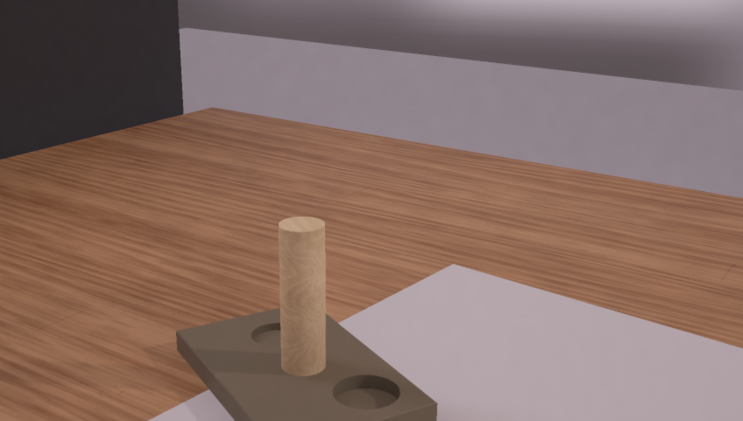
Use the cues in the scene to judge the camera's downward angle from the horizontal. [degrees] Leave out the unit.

19

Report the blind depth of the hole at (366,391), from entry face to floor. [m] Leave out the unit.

0.007

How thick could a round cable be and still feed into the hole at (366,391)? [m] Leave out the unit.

0.030

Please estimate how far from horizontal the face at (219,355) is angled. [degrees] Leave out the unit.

0

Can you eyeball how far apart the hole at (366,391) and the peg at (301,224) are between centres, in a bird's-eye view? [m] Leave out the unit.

0.038

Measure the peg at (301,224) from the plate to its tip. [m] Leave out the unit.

0.070

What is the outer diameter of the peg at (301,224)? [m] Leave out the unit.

0.021

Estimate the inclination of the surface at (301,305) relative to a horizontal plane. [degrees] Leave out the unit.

90

